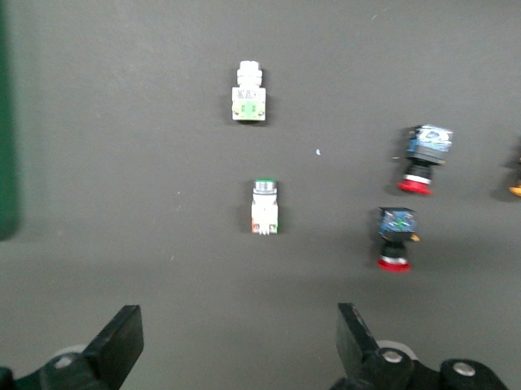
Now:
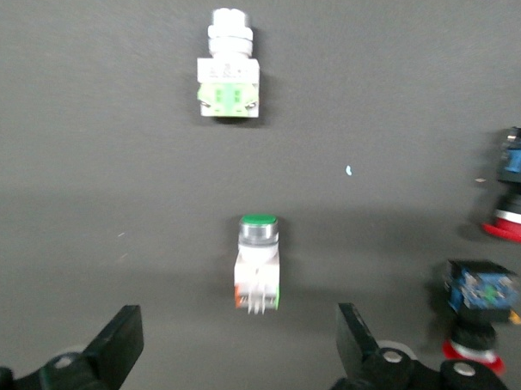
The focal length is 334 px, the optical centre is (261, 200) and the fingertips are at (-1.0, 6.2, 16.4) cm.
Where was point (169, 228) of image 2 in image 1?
[209, 187]
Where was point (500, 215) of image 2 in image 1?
[406, 177]
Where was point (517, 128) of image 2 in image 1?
[414, 127]
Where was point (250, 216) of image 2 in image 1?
[259, 178]
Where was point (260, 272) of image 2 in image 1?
[266, 210]
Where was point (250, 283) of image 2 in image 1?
[260, 216]
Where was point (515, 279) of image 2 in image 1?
[414, 214]
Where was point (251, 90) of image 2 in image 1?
[261, 105]
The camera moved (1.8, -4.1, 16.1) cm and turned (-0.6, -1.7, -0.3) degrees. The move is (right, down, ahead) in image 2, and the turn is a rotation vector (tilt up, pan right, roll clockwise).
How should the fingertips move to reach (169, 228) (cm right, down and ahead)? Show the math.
Same point in image 1: (209, 187)
Lens distortion: small
Corrected for the turn = (209, 187) rotated by (0.6, 1.7, 0.3) degrees = (219, 183)
Shift in x = 219 - 169 = 50 px
Pixels from centre = 219 - 261 = -42 px
Depth = (focal length * move right - pixels from centre * move ahead) / shift = (334 * 1.8 - (-42) * 16.1) / 50 = (601.2 - (-676.2)) / 50 = 1277.4 / 50 = 25.5 cm
Right of the camera = (x - centre x) * depth / focal length = (169 - 261) * 25.5 / 334 = -7.0 cm
Down from the camera = (y - centre y) * depth / focal length = (228 - 200) * 25.5 / 334 = 2.1 cm
Offset = (right, down, depth) - fingertips = (-7.0, 2.1, 25.5) - (-1.0, 6.2, 16.4) = (-6.0, -4.1, 9.1) cm
Between the fingers? no
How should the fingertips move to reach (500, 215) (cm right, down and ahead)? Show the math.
Same point in image 1: (406, 177)
Lens distortion: small
Corrected for the turn = (406, 177) rotated by (0.6, 1.7, 0.3) degrees = (418, 174)
Shift in x = 418 - 500 = -82 px
Pixels from centre = 418 - 261 = 157 px
Depth = (focal length * move right - pixels from centre * move ahead) / shift = (334 * 1.8 - 157 * 16.1) / (-82) = (601.2 - 2527.7) / (-82) = -1926.5 / (-82) = 23.5 cm
Right of the camera: about 17.0 cm
Down from the camera: about 1.1 cm
Offset = (right, down, depth) - fingertips = (17.0, 1.1, 23.5) - (-1.0, 6.2, 16.4) = (18.0, -5.1, 7.1) cm
Between the fingers? no
